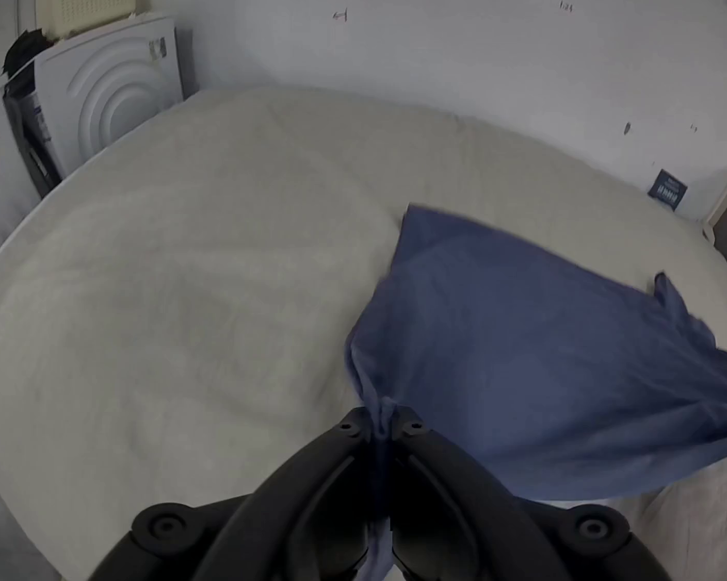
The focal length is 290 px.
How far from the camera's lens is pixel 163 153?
453 mm

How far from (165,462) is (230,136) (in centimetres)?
56.2

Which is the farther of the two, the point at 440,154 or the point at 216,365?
the point at 440,154

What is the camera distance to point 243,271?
0.972 ft

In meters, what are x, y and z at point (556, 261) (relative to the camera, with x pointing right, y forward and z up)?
(0.264, 0.344, 0.039)

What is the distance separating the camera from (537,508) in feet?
0.169

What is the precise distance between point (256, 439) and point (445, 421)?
149 millimetres

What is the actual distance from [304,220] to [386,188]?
0.452ft

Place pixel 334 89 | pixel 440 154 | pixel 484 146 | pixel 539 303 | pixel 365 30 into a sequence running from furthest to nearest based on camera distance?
1. pixel 334 89
2. pixel 365 30
3. pixel 484 146
4. pixel 440 154
5. pixel 539 303

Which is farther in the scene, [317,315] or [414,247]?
[414,247]

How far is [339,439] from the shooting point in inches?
3.38

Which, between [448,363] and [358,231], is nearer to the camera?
[448,363]

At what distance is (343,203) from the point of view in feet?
1.239

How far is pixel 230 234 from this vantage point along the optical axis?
0.327 meters

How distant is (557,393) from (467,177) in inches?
14.97

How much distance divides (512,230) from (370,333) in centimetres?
27.5

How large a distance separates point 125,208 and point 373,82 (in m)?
0.800

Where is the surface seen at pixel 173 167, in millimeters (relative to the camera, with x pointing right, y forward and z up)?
(-338, 419, 212)

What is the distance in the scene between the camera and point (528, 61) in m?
0.586

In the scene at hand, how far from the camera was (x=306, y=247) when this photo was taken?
1.062ft

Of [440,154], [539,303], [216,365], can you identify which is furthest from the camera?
[440,154]

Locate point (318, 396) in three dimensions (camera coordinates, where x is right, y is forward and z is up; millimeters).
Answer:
(-37, 228, -86)

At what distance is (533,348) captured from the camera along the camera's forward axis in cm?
26.1
